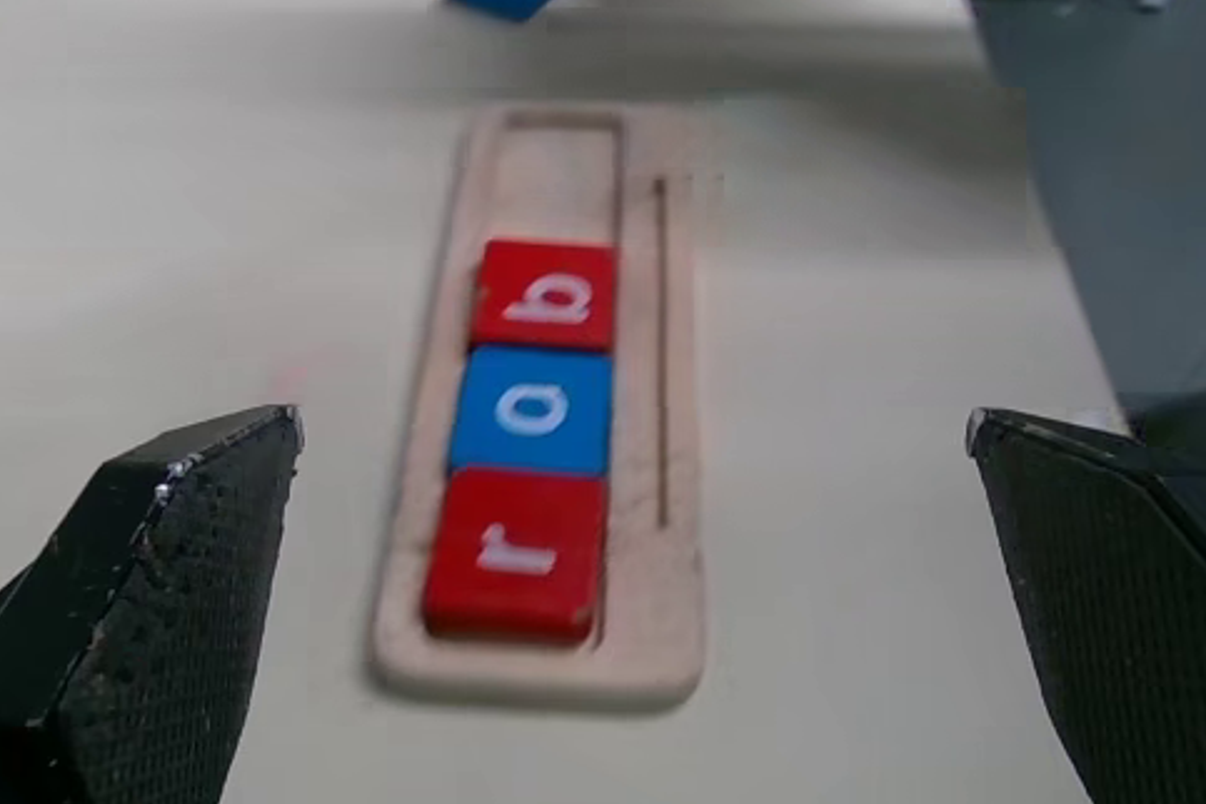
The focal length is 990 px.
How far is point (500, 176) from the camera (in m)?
0.259
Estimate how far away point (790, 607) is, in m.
0.181
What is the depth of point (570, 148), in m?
0.267
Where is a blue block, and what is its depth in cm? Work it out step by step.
Pixel: (533, 405)
Opposite edges: (456, 408), (611, 414)
Apparent size = sqrt((611 - 456)^2 + (414 - 408)^2) = 155 px
Actual size: about 3.1 cm
Depth = focal length * actual size / apparent size = 990 * 3.1 / 155 = 19.8 cm
